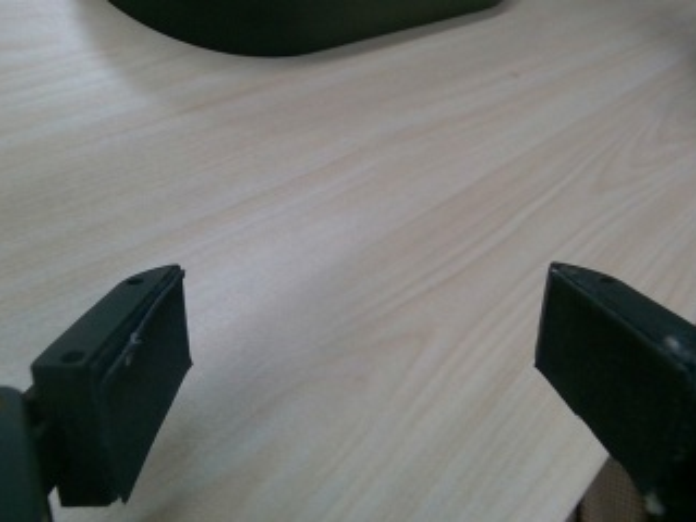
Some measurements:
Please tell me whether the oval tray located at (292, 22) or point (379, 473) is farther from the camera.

the oval tray located at (292, 22)

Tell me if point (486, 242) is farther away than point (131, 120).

yes

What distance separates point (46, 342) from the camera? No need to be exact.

12 centimetres

